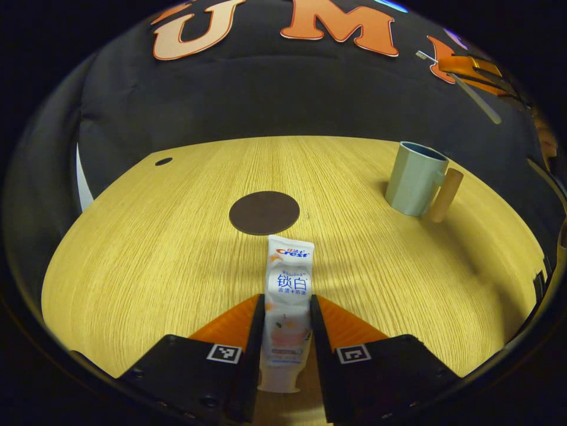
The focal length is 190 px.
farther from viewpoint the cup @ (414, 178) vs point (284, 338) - The cup @ (414, 178)
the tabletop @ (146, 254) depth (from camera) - 7.5 in
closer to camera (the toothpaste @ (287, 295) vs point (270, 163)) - The toothpaste @ (287, 295)
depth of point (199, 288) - 6.3 in
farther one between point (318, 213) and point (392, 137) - Point (392, 137)
